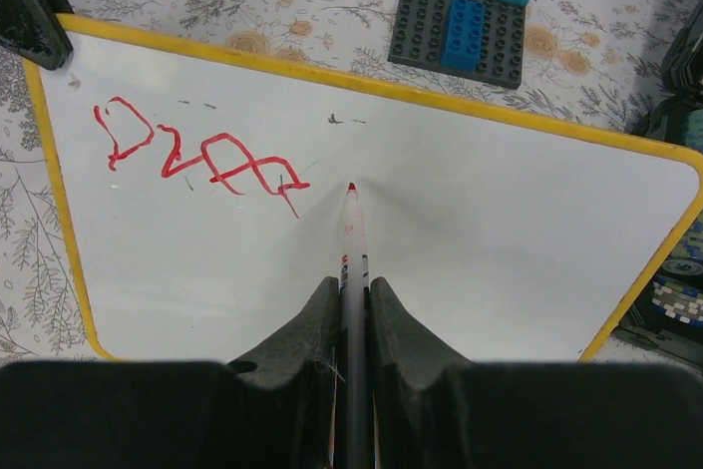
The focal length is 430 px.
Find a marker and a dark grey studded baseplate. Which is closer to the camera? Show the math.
Marker: at (357, 416), depth ≈ 9.5 cm
Dark grey studded baseplate: at (501, 70), depth ≈ 40.4 cm
Depths: 9.5 < 40.4
Closer to the camera: marker
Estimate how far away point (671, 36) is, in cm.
45.3
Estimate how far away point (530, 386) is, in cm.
3.2
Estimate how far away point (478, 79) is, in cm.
40.7
